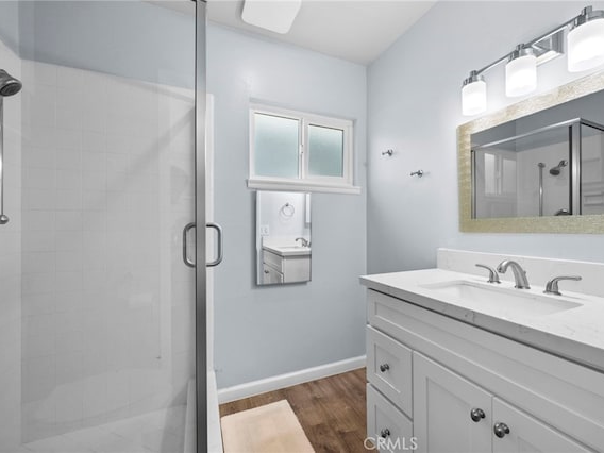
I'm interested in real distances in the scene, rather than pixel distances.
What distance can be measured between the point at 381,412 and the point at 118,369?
1161 millimetres

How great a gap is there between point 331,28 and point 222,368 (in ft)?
7.65

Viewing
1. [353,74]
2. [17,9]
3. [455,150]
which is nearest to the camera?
[17,9]

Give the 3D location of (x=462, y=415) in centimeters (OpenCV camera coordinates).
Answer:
(50, 59, 86)

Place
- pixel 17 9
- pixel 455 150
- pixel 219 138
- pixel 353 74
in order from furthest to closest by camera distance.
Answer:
pixel 353 74, pixel 219 138, pixel 455 150, pixel 17 9

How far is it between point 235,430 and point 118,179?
4.66ft

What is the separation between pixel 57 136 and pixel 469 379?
1686 mm

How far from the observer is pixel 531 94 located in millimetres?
1172

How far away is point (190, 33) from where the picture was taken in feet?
4.05

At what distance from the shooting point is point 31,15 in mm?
1124

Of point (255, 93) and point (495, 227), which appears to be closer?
point (495, 227)

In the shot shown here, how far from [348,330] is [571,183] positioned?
1.65 metres

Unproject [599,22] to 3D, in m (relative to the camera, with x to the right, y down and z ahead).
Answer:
(0.98, -0.67, 0.90)

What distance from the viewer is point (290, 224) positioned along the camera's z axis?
1.98 m

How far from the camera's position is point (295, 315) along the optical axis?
6.64 ft

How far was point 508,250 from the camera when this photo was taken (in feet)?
4.13

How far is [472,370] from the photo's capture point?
2.71ft

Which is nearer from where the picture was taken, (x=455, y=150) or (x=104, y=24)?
(x=104, y=24)

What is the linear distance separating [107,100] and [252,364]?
65.9 inches

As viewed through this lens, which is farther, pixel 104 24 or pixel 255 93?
pixel 255 93

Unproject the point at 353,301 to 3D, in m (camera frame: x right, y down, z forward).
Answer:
(0.41, 0.59, 2.21)

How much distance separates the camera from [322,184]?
81.1 inches

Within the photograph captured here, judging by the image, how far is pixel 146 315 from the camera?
131 cm
